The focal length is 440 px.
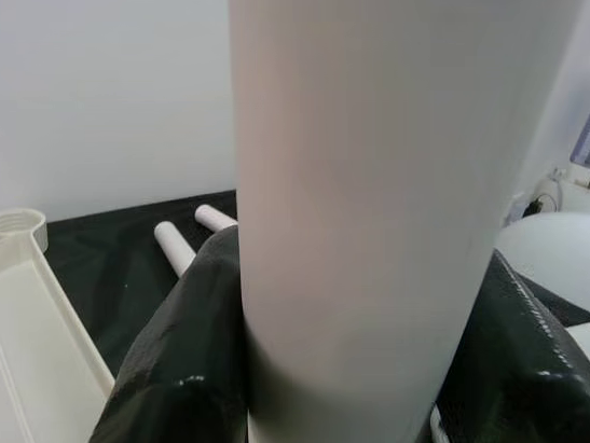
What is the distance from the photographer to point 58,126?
419 millimetres

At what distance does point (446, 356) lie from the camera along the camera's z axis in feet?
0.199

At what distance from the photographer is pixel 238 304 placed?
0.065 meters

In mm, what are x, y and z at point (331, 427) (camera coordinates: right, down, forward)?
(5, 29, 63)

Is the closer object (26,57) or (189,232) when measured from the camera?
(26,57)

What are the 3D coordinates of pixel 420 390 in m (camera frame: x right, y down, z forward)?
(0.018, 0.024, 0.062)

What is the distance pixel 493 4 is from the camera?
47 mm

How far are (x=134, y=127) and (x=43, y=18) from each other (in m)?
0.130

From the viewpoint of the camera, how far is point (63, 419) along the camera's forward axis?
0.906 ft

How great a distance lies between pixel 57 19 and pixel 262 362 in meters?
0.433

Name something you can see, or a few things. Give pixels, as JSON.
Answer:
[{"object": "leg", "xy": [379, 190]}]

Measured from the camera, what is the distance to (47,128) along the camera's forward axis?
1.353 ft

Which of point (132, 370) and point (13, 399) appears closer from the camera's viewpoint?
point (132, 370)

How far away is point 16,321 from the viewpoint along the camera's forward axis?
33.7 centimetres

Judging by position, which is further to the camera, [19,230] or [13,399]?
[19,230]

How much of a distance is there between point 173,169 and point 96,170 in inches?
3.64

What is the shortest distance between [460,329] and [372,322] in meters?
0.014

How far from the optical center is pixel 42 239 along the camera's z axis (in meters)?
0.441
